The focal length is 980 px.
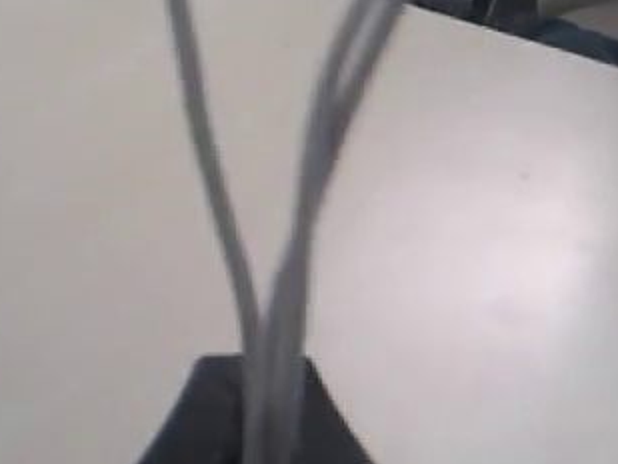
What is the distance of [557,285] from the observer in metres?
0.474

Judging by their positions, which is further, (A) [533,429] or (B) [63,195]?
(B) [63,195]

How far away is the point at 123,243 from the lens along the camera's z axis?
0.439 meters

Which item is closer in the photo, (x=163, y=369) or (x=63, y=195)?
(x=163, y=369)

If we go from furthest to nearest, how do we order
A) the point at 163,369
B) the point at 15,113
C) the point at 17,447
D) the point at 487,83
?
the point at 487,83
the point at 15,113
the point at 163,369
the point at 17,447

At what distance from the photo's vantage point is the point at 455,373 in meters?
0.409

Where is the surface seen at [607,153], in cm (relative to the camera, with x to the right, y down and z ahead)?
(17.6, -4.8, 59.6)

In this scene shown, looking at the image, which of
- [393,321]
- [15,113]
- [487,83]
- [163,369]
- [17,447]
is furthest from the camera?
[487,83]

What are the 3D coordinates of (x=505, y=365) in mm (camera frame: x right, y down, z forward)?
(81, 55, 420)

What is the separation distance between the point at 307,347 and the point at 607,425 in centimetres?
12.1

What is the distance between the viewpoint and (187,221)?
46.3 cm

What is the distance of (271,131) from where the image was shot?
0.548 meters

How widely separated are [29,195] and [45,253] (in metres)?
0.046

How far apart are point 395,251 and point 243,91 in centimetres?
16.2

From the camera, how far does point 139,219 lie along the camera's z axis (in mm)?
457

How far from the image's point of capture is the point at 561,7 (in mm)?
950

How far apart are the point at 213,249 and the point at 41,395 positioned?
117 mm

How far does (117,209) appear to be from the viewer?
460mm

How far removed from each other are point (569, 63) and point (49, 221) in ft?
1.358

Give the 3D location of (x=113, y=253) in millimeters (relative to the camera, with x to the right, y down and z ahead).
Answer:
(-87, 9, 433)

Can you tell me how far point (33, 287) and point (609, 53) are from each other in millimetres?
587

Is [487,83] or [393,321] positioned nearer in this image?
[393,321]

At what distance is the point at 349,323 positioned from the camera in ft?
1.387
